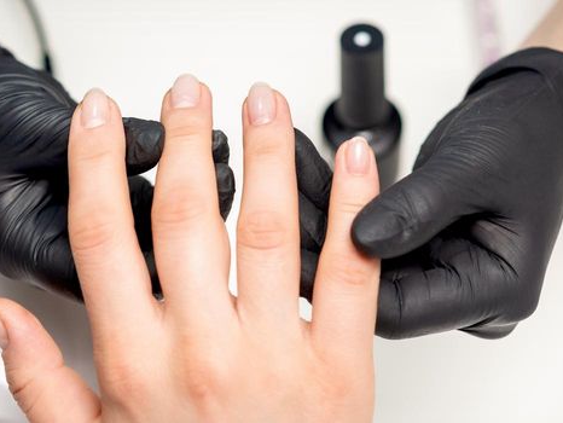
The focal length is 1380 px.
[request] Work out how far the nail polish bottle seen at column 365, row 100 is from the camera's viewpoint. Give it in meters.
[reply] 0.522 meters from the camera.
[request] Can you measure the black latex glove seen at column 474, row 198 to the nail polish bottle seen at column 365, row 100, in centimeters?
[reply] Roughly 9.5 centimeters in a straight line.
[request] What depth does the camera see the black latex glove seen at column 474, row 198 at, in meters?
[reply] It's 0.439 meters away.
